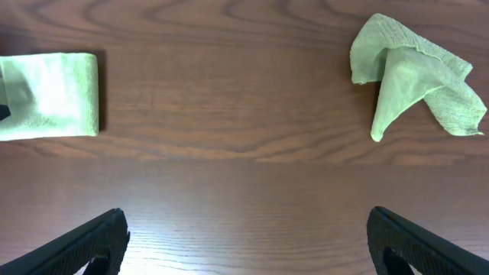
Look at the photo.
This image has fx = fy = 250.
- the cloth at column 422, row 72 vertical alignment error from the gripper's centerline, hand camera: Up: 0.005 m
- left or right from the fingertips to the cloth at column 422, row 72: Right
- fingertip plane to the cloth at column 422, row 72: 0.306 m
